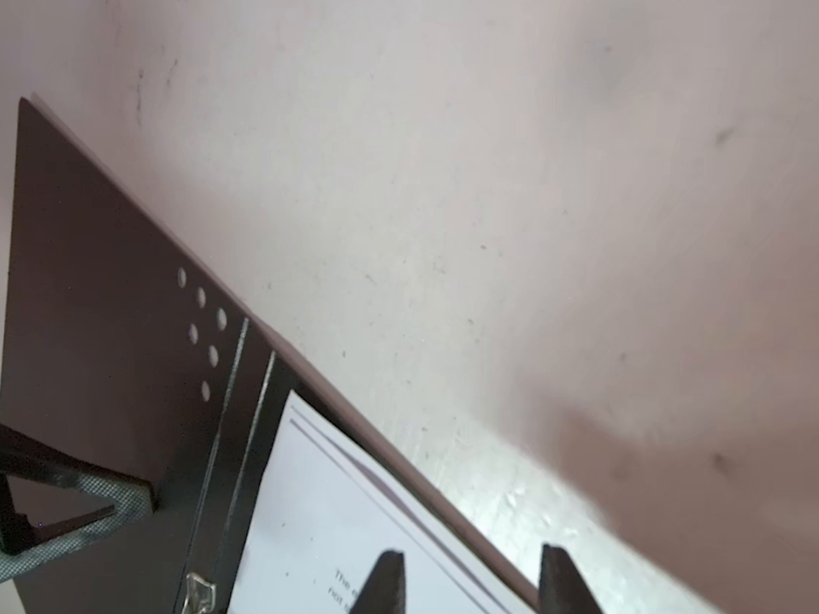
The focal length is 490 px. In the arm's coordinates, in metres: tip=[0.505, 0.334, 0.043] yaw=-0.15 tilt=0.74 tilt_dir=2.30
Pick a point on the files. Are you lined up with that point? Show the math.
Files: at (321, 543)
Spot straight below the gripper: (522, 526)
Offset right in the picture ≈ -0.071 m
Offset up in the picture ≈ -0.024 m
Picture right, in the arm's axes = (cos(yaw), sin(yaw)) = (cos(-0.15), sin(-0.15)) = (0.989, -0.149)
Picture up, in the arm's axes = (-sin(yaw), cos(yaw)) = (0.149, 0.989)
Move = offset right × picture right + offset up × picture up = -0.071 × (0.989, -0.149) + (-0.024) × (0.149, 0.989) = (-0.074, -0.013) m
New position = tip + move = (0.505, 0.334) + (-0.074, -0.013) = (0.431, 0.321) m
Distance to move = √((-0.074)² + (-0.013)²) = 0.075 m
Lined up (within 0.02 m)? 0.075 ≥ 0.02, so no
